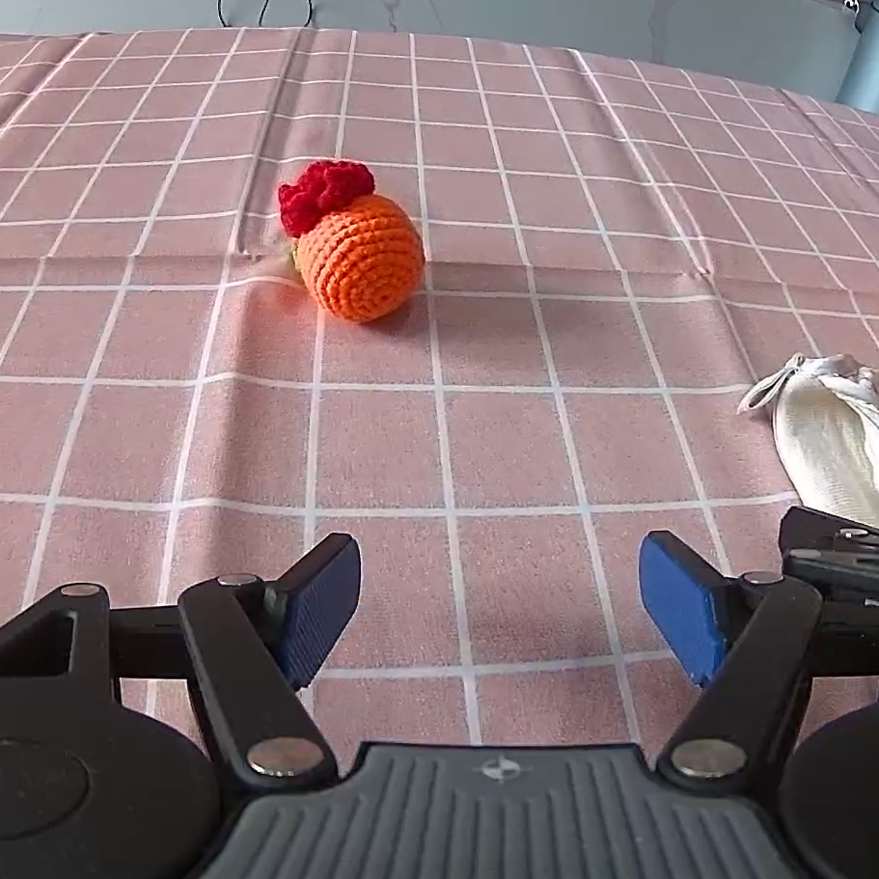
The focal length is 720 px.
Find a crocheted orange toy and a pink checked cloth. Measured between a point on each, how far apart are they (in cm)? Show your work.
Crocheted orange toy: pixel (359, 256), depth ≈ 22.0 cm
Pink checked cloth: pixel (26, 347), depth ≈ 21.4 cm
Difference in the image plane ≈ 12.7 cm
Depth difference = 22.0 − 21.4 = 0.6 cm
Distance = √(difference in the image plane² + depth difference²) = √(12.7² + 0.6²) = 12.7 cm
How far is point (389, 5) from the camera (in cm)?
129.0
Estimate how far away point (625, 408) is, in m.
0.24
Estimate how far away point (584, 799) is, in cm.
5.5
